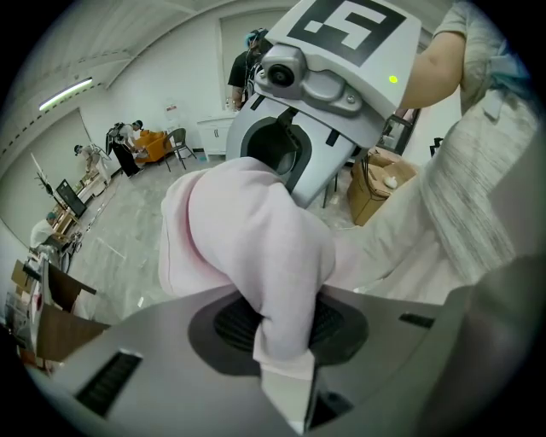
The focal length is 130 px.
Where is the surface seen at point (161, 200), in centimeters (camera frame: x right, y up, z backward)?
(-167.4, 25.1, -157.9)

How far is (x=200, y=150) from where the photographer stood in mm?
2626

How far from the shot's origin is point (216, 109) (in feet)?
6.28

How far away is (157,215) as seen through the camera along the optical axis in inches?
54.49

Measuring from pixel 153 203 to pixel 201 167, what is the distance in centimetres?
104.6

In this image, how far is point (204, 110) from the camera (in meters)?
1.93

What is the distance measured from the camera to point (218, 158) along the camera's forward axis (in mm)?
2341

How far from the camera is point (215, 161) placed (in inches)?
88.77

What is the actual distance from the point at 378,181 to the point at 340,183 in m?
0.76

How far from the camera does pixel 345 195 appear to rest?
1.64 meters

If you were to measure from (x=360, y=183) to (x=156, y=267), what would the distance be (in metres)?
2.34

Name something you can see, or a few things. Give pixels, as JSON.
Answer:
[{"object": "pink cloth", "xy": [248, 231]}]

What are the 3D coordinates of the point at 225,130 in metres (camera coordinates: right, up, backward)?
(-0.752, 1.389, -1.765)

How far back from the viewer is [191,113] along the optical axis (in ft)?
6.40

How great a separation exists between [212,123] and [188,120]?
1.07m
